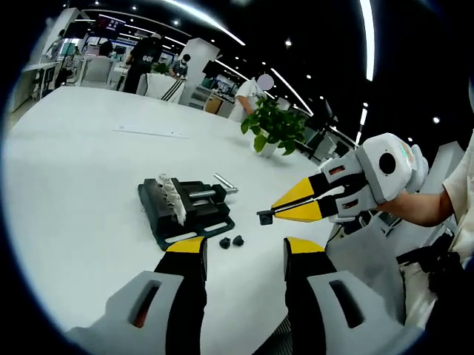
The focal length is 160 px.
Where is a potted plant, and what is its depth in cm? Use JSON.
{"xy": [277, 127], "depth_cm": 76.6}
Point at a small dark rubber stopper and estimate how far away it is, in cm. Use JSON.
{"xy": [238, 240], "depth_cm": 25.4}
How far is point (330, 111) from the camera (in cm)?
208.5
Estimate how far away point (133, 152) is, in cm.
31.9
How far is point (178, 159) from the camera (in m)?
0.407
